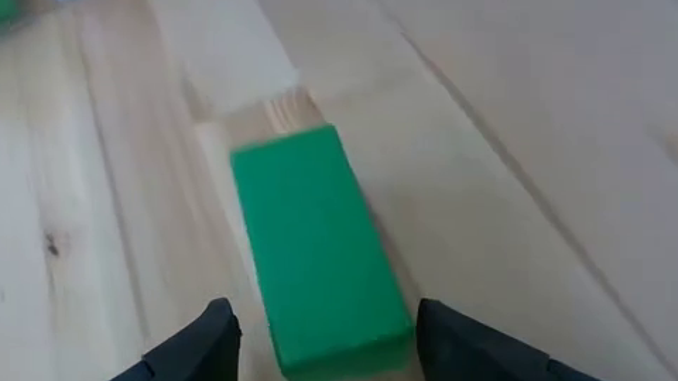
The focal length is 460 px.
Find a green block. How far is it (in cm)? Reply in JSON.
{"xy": [335, 309], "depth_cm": 9.9}
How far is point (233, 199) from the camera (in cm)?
15.1
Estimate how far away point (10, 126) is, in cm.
18.3
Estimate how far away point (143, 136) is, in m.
0.17
